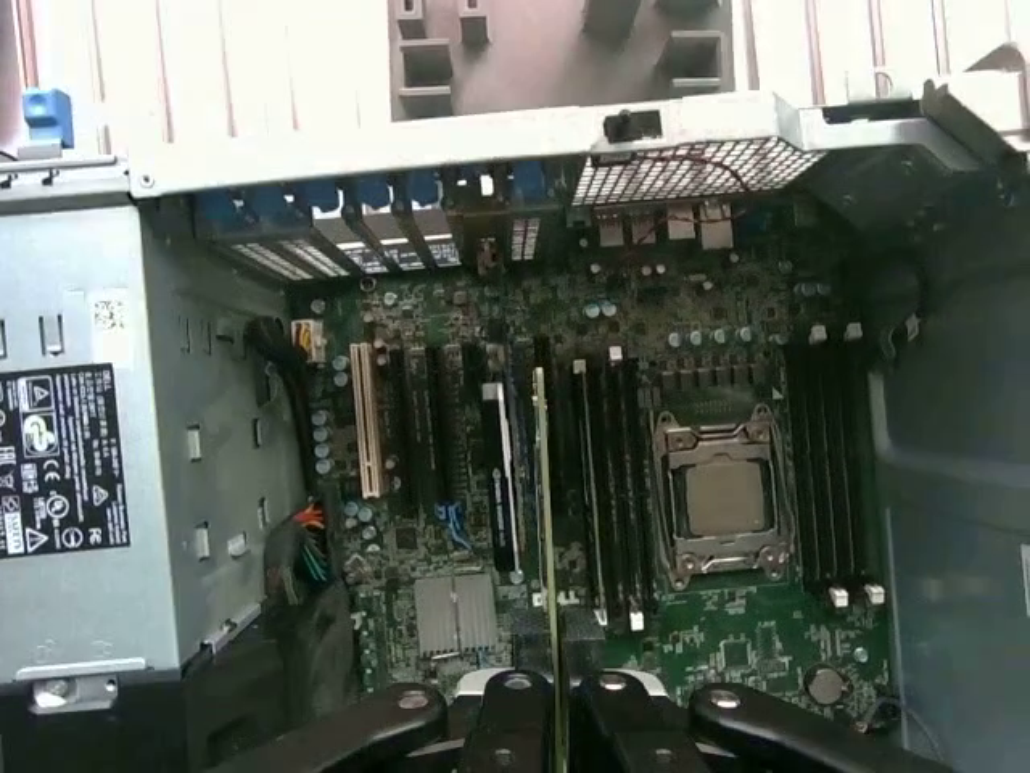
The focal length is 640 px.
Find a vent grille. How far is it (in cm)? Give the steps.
Location: (702, 169)
Opposite edges: (579, 181), (818, 160)
Size in pixels = √((818 - 579)² + (181 - 160)²) = 240 px
Real size ≈ 11.1 cm
Distance = focal length × real size / size in pixels = 640 × 11.1 / 240 = 29.6 cm
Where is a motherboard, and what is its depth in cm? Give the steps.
Location: (684, 508)
Opposite edges: (337, 504), (869, 456)
Size in pixels = √((869 - 337)² + (504 - 456)²) = 534 px
Real size ≈ 30.7 cm
Distance = focal length × real size / size in pixels = 640 × 30.7 / 534 = 36.8 cm
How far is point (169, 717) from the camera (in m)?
0.217
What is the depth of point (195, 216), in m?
0.253
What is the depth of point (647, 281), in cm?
36.6
